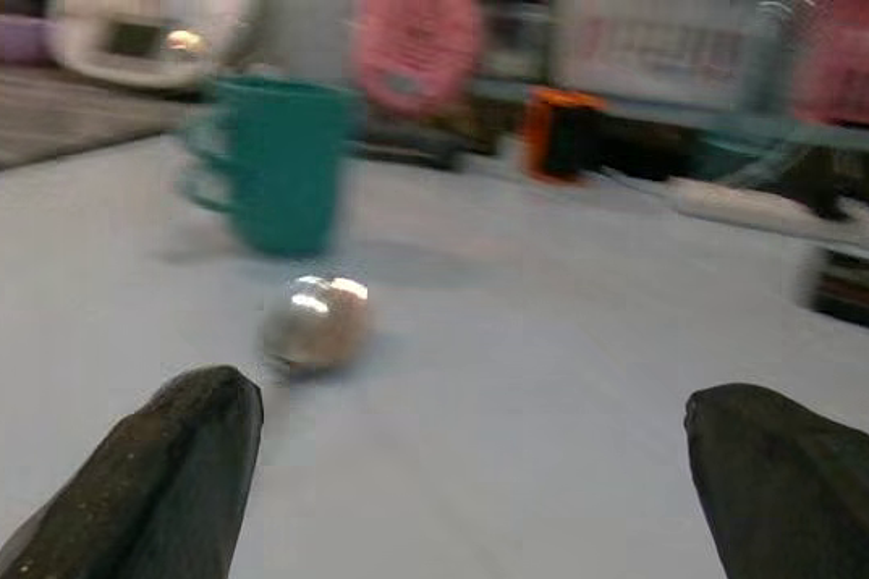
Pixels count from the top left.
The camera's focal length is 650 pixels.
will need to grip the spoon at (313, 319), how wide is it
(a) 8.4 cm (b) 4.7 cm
(b)
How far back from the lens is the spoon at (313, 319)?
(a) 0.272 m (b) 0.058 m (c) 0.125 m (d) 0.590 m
(a)
